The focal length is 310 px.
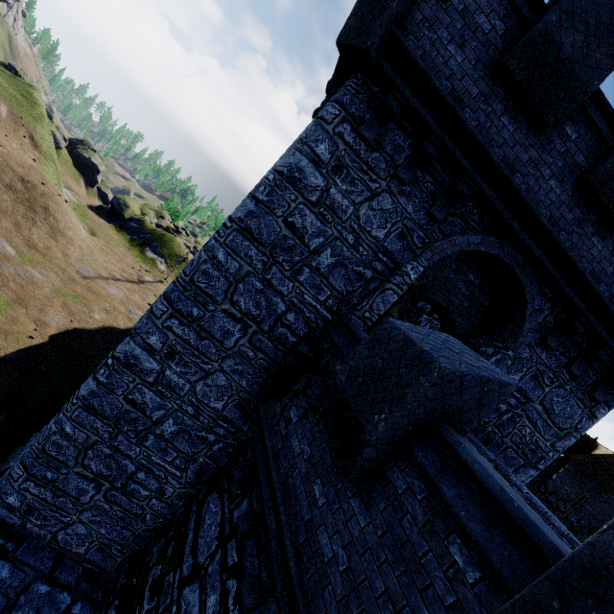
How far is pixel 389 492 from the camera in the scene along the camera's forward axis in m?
3.53

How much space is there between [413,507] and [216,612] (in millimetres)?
3994

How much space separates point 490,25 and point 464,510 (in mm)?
7015

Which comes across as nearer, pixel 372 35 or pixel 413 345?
pixel 413 345

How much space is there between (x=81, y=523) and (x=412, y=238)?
9.71 metres

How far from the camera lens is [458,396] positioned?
3.63 m

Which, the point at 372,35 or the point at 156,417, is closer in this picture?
the point at 372,35

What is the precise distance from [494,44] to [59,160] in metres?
55.5

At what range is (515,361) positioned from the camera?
7.02 metres

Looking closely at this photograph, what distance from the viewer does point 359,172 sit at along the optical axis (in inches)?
229

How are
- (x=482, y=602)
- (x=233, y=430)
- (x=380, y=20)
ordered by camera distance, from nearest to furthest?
(x=482, y=602) → (x=380, y=20) → (x=233, y=430)

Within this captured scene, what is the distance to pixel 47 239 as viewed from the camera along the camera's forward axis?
20219 millimetres

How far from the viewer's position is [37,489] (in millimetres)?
6762

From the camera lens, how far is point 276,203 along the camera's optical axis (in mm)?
5816

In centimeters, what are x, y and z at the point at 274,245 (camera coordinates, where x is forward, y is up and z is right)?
(599, 121, -63)

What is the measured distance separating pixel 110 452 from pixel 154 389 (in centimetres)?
183

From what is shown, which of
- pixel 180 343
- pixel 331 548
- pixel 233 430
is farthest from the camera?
pixel 233 430

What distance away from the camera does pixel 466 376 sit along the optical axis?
3.53 metres

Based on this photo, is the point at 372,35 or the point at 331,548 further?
the point at 372,35

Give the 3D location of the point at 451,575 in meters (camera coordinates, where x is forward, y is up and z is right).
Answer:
(2.72, -2.38, 1.28)

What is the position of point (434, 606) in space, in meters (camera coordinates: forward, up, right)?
(2.68, -2.62, 1.11)

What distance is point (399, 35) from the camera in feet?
16.0

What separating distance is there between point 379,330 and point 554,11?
17.8ft
